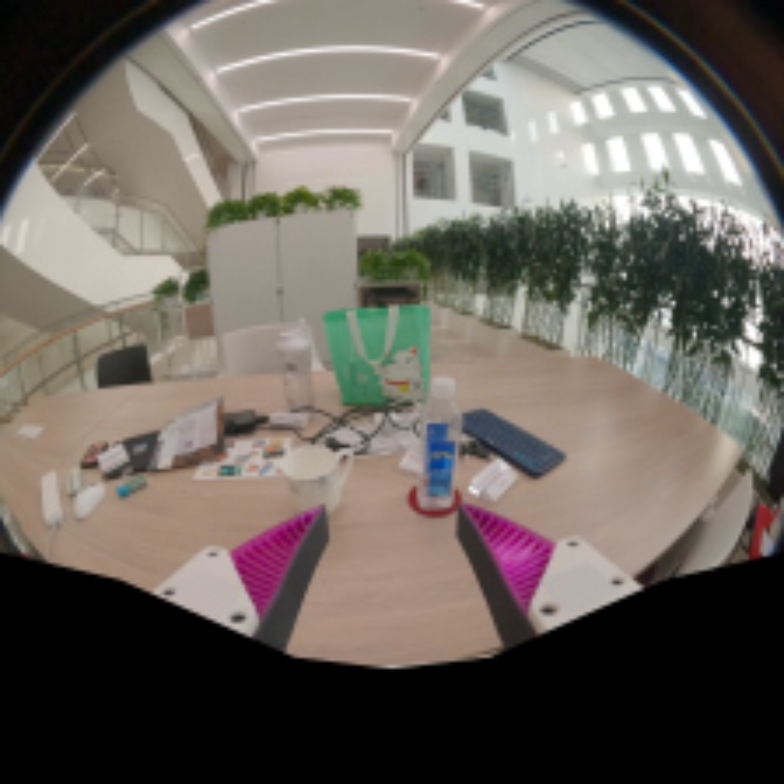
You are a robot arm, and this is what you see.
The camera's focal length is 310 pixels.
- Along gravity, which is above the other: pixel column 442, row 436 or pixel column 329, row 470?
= pixel column 442, row 436
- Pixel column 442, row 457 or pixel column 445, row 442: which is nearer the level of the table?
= pixel column 442, row 457
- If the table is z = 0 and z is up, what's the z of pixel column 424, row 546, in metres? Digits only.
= 0.000
